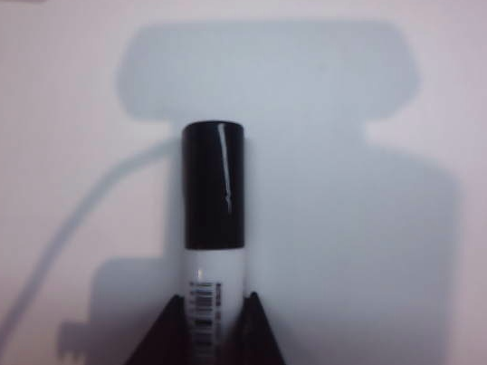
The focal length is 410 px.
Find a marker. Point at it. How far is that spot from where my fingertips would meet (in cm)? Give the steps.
Where the fingertips would meet: pixel (216, 313), depth ≈ 9.6 cm
Marker: pixel (212, 144), depth ≈ 9.8 cm
Forward = object depth - fingertip depth = 9.8 - 9.6 = 0.2 cm
Right of the fingertips ≈ -0.1 cm
Down from the fingertips ≈ -3.9 cm
Total distance = √(forward² + right² + down²) = √(0.2² + (-0.1)² + (-3.9)²) = 3.9 cm
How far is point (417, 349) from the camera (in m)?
0.10
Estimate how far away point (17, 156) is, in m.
0.12
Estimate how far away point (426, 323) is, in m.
0.11
